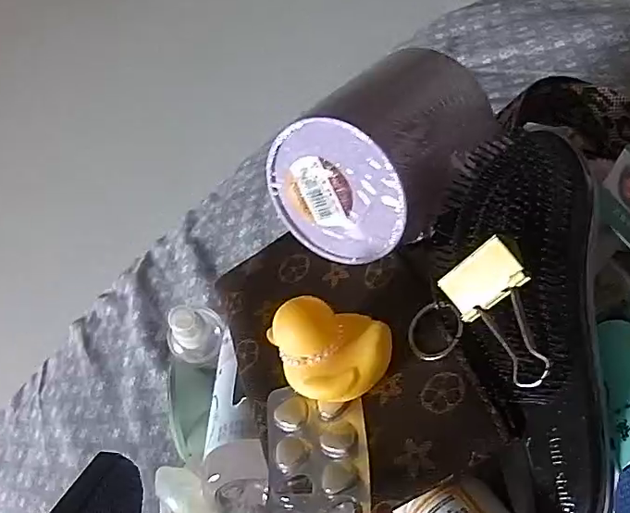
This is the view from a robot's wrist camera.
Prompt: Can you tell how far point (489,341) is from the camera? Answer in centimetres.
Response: 21.6 centimetres

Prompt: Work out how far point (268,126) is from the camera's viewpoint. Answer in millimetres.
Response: 1316 millimetres

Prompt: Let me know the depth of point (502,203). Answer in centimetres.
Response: 22.7 centimetres

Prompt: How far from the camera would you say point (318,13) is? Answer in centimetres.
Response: 128.5 centimetres

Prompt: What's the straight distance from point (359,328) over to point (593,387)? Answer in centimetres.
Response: 10.1 centimetres

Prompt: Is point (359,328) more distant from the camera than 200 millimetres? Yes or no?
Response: yes

